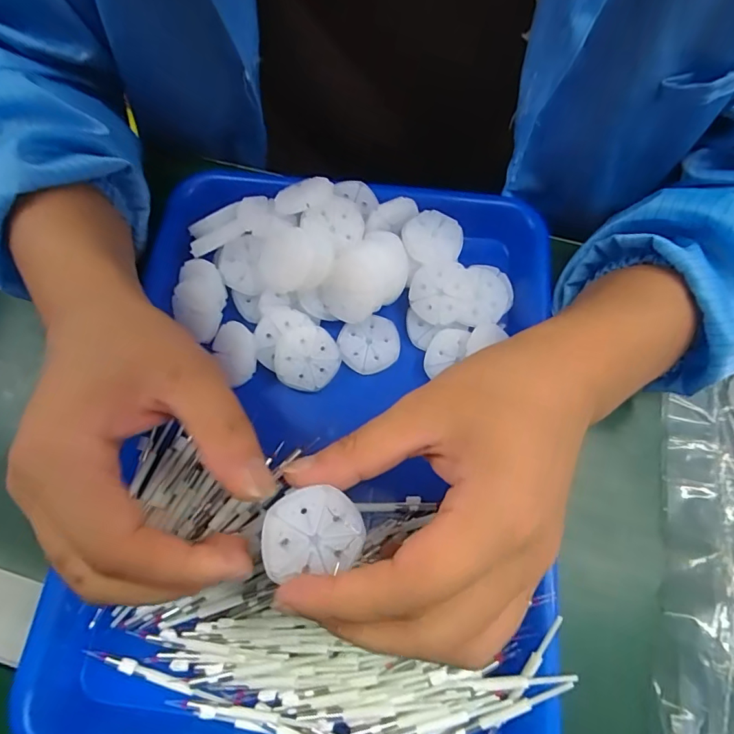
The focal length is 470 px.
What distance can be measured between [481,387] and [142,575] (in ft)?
0.474

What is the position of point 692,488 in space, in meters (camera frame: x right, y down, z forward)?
(0.184, 0.069, 0.266)

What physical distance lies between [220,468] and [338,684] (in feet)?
0.428

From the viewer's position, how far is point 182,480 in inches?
10.40

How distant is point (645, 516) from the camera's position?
0.272 meters

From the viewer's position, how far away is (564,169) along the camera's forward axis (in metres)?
0.289

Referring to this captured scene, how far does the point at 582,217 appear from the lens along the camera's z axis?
320mm

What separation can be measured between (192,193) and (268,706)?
0.300 meters

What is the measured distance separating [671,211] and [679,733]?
0.253 metres

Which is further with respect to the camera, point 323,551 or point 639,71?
point 639,71

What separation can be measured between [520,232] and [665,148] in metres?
0.085

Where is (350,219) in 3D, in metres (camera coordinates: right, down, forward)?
(-0.010, -0.092, 0.294)

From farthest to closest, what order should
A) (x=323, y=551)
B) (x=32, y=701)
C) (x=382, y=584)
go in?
(x=32, y=701), (x=323, y=551), (x=382, y=584)

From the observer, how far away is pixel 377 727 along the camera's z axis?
0.217m

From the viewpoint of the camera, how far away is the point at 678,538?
0.852 feet

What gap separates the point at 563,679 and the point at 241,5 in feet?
1.160

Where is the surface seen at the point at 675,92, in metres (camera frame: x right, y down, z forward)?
(0.149, -0.133, 0.228)

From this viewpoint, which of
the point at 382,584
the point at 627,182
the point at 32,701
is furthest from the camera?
the point at 627,182

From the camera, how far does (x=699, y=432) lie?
279 mm

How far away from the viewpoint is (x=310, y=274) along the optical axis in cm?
27.2

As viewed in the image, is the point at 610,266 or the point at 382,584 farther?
the point at 610,266

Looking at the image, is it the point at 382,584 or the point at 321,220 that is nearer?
the point at 382,584

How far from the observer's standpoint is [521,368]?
0.205 metres
